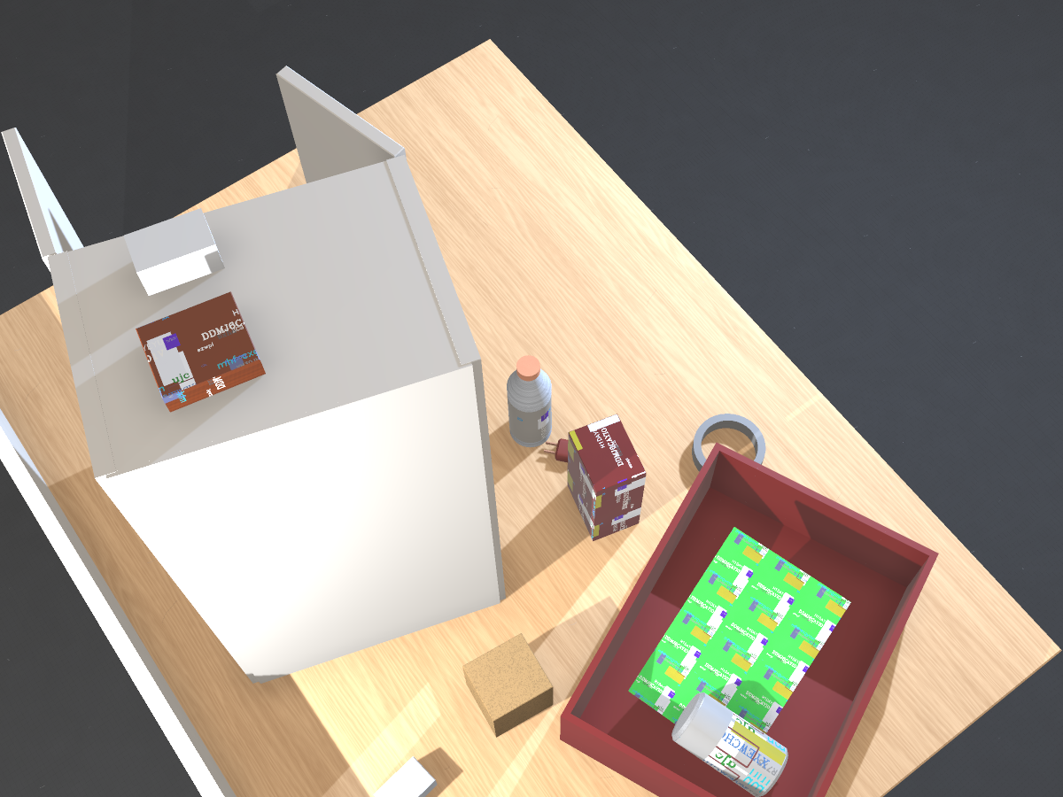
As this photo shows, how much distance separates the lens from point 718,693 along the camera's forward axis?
1.59 m

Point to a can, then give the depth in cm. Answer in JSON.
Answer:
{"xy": [730, 745], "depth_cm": 151.5}

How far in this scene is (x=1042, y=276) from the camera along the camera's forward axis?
2881 mm

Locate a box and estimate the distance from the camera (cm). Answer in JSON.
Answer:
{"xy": [605, 476], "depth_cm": 161.4}

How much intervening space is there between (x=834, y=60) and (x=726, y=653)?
1.98 metres

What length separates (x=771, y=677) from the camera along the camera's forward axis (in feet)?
5.18

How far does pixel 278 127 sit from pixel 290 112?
1.83 metres

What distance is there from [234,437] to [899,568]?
0.93m

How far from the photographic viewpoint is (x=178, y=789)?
2.42 m

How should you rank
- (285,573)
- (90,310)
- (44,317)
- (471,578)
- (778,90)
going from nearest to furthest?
(90,310) → (285,573) → (471,578) → (44,317) → (778,90)

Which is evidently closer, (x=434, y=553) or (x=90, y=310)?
(x=90, y=310)

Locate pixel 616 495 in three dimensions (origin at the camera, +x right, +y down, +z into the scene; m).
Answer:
(0.105, 0.120, 1.642)

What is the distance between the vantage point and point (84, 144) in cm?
308.4

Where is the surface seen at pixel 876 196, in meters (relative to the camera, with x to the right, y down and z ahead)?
(0.773, -0.453, 2.984)

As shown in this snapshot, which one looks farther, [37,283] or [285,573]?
[37,283]

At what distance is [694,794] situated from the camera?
1498 millimetres

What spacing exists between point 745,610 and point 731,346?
0.44 metres

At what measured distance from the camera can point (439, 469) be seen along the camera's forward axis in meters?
1.30

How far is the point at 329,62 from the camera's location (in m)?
3.18
